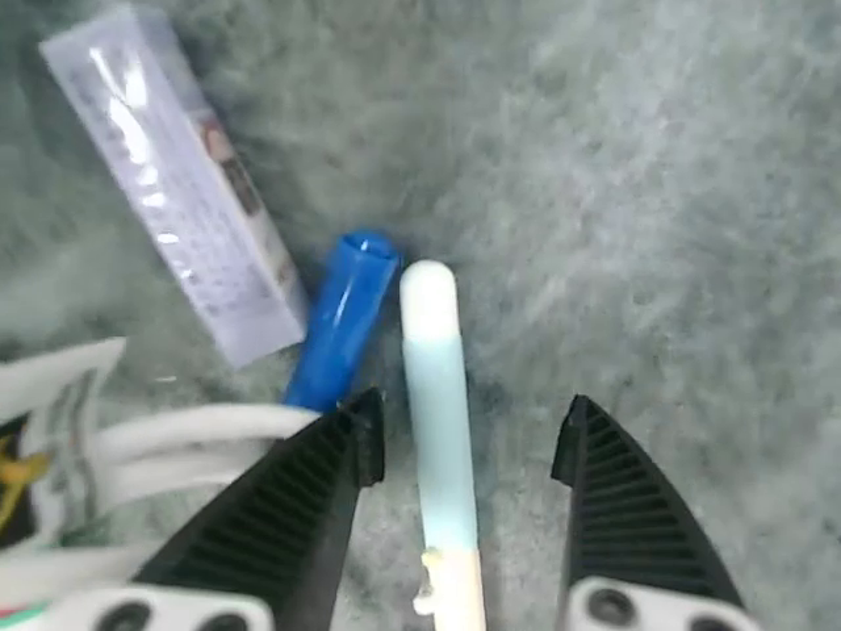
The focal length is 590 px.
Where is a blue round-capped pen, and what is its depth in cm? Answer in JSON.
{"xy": [338, 322], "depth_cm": 11.3}
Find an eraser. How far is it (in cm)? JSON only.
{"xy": [184, 199], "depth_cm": 10.0}
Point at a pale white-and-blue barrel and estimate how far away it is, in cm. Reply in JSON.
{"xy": [434, 381], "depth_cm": 11.9}
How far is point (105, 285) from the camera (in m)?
0.121
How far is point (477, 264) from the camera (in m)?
0.124
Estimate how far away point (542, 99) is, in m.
0.116
